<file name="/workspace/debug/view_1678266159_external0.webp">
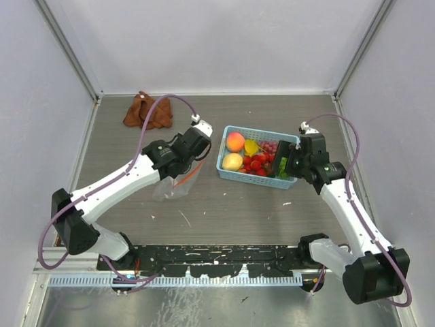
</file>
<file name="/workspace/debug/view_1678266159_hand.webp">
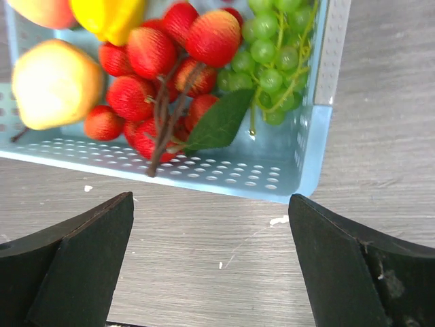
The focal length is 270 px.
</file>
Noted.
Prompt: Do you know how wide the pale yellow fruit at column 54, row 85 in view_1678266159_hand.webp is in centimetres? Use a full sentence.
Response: The breadth of the pale yellow fruit at column 54, row 85 in view_1678266159_hand.webp is about 8.0 cm.

